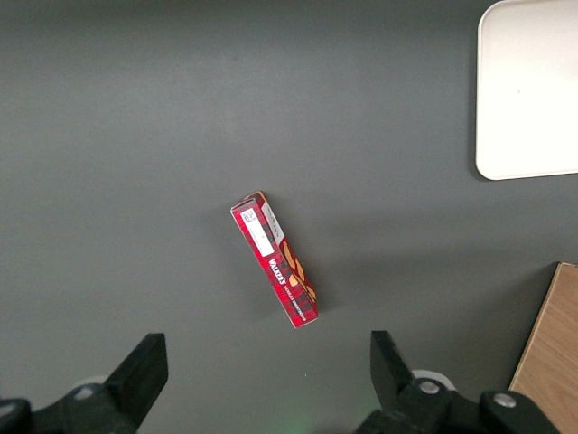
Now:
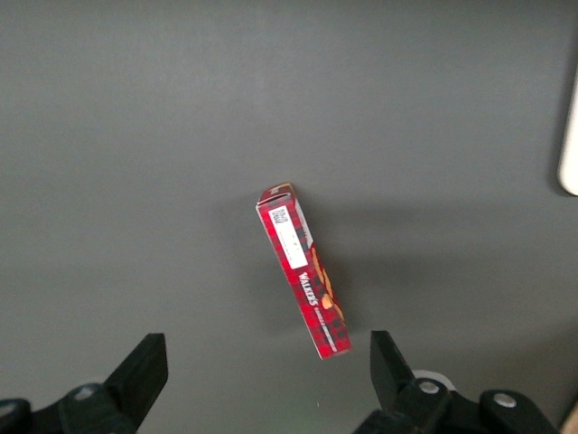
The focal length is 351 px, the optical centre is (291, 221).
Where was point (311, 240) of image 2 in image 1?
[282, 235]
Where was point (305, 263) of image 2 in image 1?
[272, 251]
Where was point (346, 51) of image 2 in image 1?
[293, 83]
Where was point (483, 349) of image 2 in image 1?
[438, 315]
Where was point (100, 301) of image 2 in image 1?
[119, 301]
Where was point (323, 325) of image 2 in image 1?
[293, 300]
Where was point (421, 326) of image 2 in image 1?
[383, 300]
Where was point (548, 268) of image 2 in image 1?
[481, 241]
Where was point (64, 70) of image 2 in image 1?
[78, 119]
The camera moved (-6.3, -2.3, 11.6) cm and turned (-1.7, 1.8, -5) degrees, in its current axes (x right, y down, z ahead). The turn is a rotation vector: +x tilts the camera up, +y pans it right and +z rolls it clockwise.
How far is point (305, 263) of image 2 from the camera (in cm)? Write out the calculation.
Match in image 1: (272, 251)
Lens distortion: small
Without the rotation = (272, 251) rotated by (1.7, -1.8, 5) degrees = (259, 238)
Shift in x = 259 - 305 = -46 px
Pixels from centre = 259 - 291 = -32 px
Depth = (focal length · move right - pixels from centre · move ahead) / shift = (351 · (-6.3) - (-32) · 11.6) / (-46) = (-2211.3 - (-371.2)) / (-46) = -1840.1 / (-46) = 40.0 cm
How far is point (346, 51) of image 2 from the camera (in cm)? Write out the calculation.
Match in image 1: (293, 83)
Lens distortion: small
Without the rotation = (293, 83) rotated by (1.7, -1.8, 5) degrees = (295, 71)
Shift in x = 295 - 346 = -51 px
Pixels from centre = 295 - 291 = 4 px
Depth = (focal length · move right - pixels from centre · move ahead) / shift = (351 · (-6.3) - 4 · 11.6) / (-51) = (-2211.3 - 46.4) / (-51) = -2257.7 / (-51) = 44.3 cm
